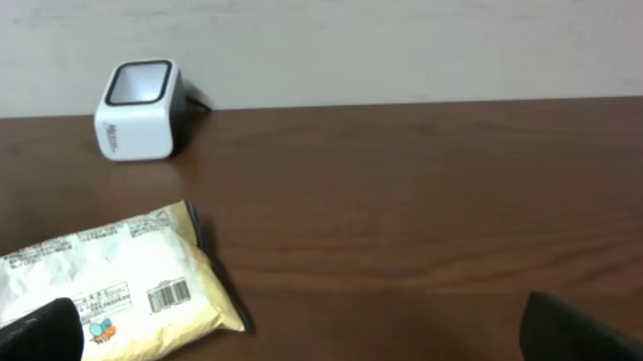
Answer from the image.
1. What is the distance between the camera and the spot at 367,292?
315 mm.
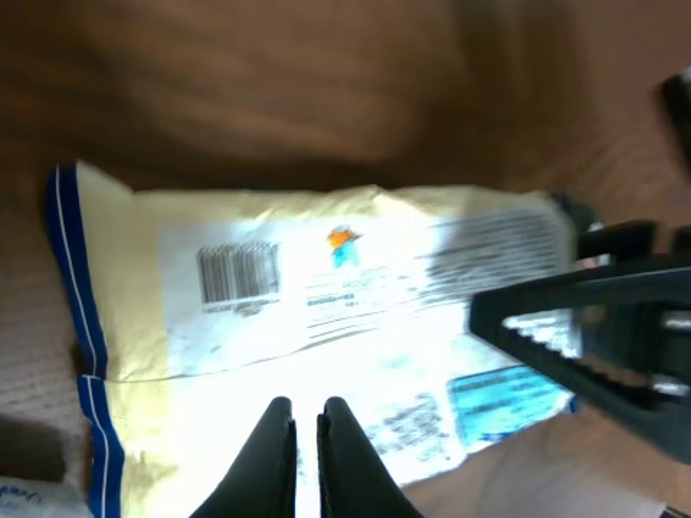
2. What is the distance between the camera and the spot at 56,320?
135 mm.
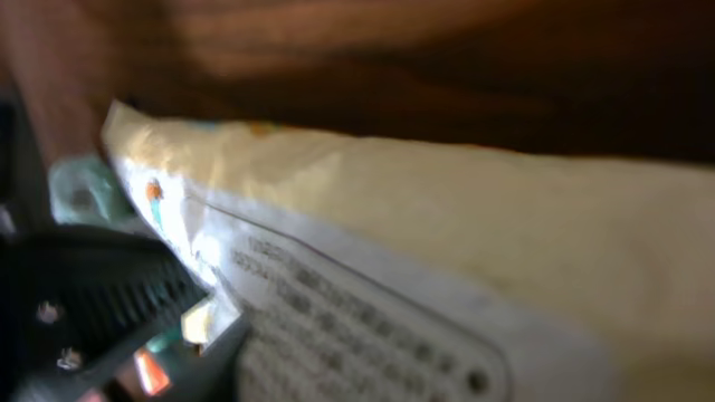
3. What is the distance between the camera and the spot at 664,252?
46 mm.
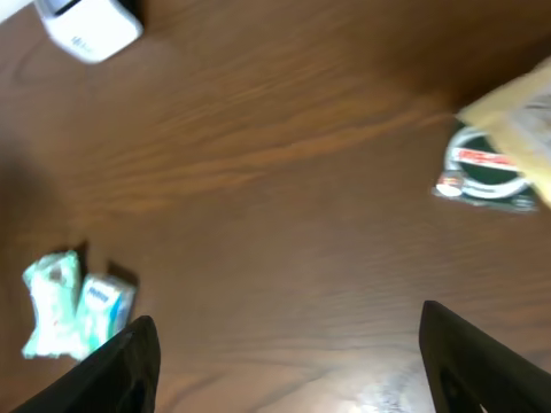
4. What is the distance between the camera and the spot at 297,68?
348 mm.
